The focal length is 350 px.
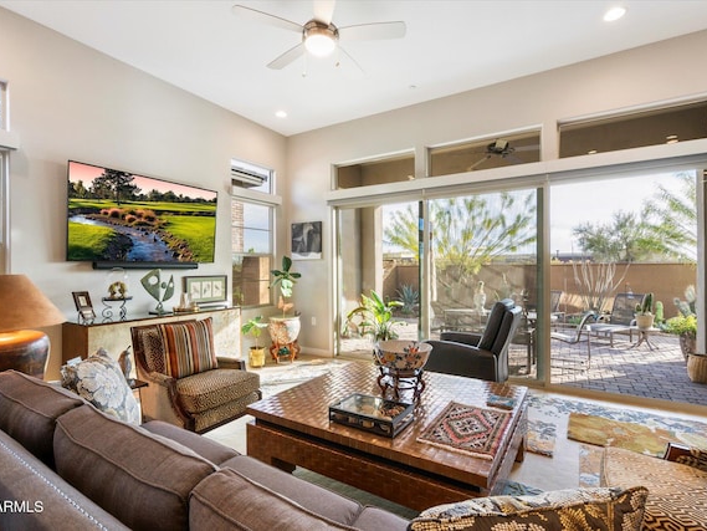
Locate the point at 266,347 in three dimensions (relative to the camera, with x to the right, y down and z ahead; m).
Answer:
(-1.28, 1.20, 5.06)

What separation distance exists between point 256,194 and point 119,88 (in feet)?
6.34

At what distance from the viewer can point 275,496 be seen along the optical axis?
0.73 m

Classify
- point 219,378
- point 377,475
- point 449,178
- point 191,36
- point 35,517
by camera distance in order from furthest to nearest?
point 449,178, point 191,36, point 219,378, point 377,475, point 35,517

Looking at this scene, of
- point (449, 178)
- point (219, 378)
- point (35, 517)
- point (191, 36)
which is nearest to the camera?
point (35, 517)

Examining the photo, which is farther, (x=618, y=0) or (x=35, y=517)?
(x=618, y=0)

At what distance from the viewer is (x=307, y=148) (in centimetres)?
533

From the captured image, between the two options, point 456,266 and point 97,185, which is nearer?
point 97,185

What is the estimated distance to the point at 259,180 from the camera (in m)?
5.17

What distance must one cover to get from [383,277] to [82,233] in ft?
11.2

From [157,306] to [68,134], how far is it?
180 cm

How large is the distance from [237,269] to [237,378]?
2.42 metres

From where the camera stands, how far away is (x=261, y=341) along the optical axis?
197 inches

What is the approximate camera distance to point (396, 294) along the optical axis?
475 centimetres

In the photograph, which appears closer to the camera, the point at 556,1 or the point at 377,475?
the point at 377,475

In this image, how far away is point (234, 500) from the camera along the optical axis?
0.70 metres

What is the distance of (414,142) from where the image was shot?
449cm

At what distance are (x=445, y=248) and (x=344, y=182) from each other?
6.01 feet

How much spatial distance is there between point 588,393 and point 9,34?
6.11 m

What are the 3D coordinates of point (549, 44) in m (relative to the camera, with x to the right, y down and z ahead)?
(1.84, -2.08, 3.26)

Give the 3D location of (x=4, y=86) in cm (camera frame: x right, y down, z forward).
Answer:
(-286, -147, 282)

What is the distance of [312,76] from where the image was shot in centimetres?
377

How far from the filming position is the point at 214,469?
822mm
